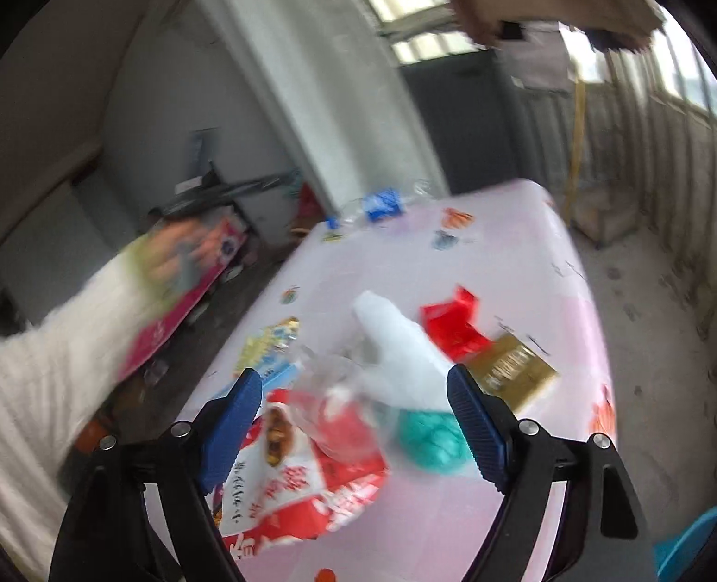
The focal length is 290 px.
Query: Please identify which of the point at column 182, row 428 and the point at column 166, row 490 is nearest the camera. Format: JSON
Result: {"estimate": "point at column 166, row 490"}
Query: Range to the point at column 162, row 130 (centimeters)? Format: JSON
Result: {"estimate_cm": 188.8}
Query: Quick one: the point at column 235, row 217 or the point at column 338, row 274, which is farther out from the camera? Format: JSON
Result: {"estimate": "point at column 235, row 217"}
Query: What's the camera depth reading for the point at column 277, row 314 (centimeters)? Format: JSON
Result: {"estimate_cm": 50.0}
